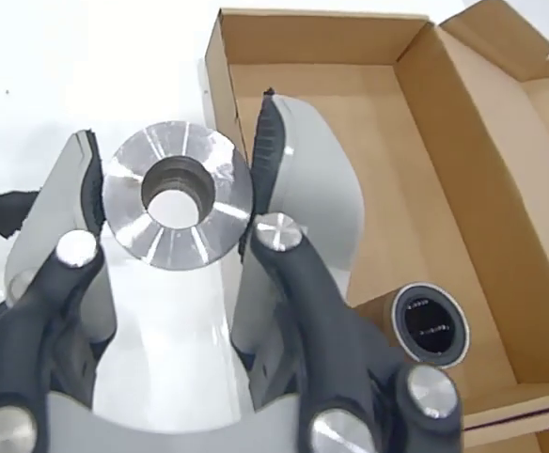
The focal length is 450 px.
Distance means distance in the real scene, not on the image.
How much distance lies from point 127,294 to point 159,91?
18.0cm

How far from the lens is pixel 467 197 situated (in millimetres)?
415

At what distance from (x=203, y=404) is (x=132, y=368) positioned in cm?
5.3

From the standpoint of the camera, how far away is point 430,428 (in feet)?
0.249

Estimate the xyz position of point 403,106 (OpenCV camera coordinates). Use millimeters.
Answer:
(128, -119, 458)

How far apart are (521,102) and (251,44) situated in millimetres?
317

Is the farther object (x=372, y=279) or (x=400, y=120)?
(x=400, y=120)

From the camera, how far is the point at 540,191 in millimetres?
415

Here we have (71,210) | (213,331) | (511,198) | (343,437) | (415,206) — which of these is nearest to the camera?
(343,437)

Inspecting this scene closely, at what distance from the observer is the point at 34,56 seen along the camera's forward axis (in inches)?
14.04

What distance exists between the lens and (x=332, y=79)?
0.444m

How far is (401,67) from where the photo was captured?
0.464 metres

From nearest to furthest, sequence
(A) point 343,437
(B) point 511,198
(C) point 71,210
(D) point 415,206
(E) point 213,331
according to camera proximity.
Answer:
(A) point 343,437, (C) point 71,210, (E) point 213,331, (B) point 511,198, (D) point 415,206

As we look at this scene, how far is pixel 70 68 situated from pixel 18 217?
0.195 m

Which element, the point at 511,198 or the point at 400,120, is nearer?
the point at 511,198

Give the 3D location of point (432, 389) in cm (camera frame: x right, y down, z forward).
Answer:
(2.4, 2.5, 8.0)

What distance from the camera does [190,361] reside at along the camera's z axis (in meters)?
0.324

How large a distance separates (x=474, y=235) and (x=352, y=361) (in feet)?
1.216

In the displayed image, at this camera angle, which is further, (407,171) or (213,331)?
(407,171)

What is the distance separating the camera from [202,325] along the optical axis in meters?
0.334

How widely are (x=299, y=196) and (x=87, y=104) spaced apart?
1.043 ft

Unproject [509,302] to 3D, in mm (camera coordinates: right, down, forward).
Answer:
(179, 56, 390)

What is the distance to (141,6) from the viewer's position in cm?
40.9
